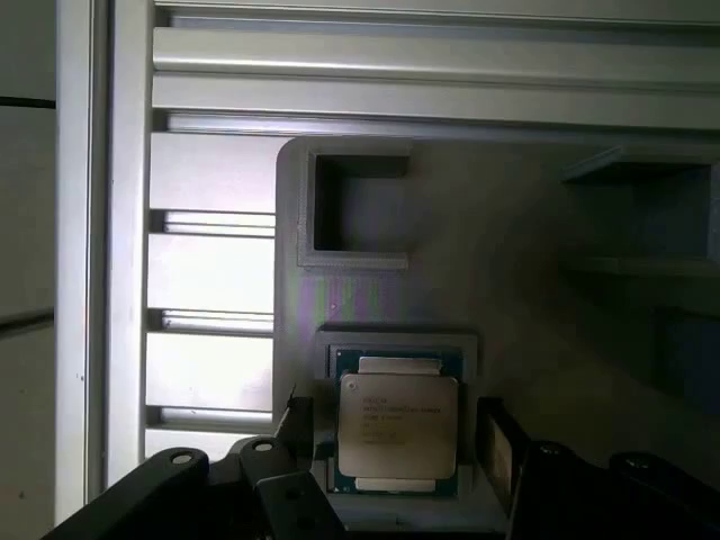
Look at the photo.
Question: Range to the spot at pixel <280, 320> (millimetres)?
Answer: The depth is 169 millimetres.

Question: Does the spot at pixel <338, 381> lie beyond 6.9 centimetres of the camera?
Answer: Yes

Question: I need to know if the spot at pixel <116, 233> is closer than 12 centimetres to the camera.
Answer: No

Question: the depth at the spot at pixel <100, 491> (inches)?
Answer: Roughly 7.2 inches.

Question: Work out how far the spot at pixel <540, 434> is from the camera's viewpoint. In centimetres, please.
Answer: It's about 17.2 centimetres away.

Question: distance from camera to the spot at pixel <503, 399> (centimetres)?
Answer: The spot at pixel <503, 399> sits about 15.8 centimetres away.

